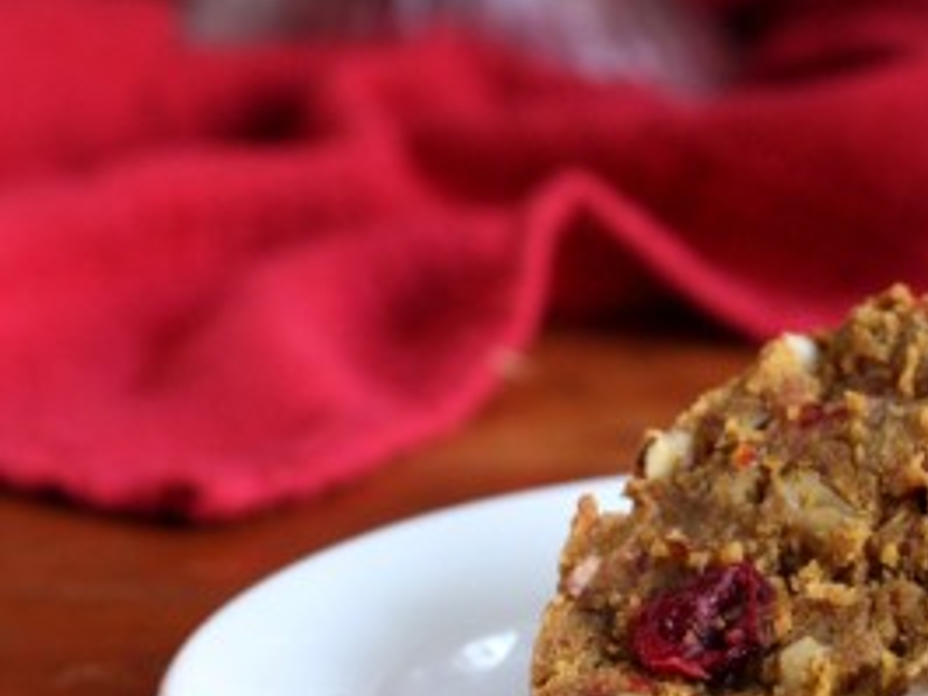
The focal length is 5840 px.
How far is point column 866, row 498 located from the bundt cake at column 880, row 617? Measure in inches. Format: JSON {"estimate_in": 1.0}
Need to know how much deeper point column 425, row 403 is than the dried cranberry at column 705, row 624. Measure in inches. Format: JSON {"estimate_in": 9.4}
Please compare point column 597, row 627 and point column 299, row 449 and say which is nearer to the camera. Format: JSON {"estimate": "point column 597, row 627"}
